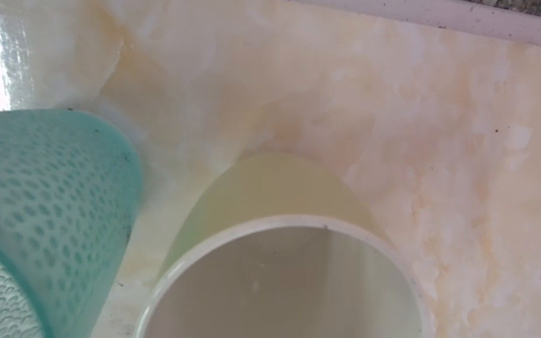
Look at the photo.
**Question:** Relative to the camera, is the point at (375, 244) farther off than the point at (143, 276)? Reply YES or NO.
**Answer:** NO

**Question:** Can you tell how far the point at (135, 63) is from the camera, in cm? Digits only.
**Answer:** 18.7

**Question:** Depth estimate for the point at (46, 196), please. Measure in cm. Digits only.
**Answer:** 10.9

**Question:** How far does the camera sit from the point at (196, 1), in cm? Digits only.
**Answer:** 18.0

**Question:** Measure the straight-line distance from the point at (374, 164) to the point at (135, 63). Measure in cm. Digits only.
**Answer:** 12.2

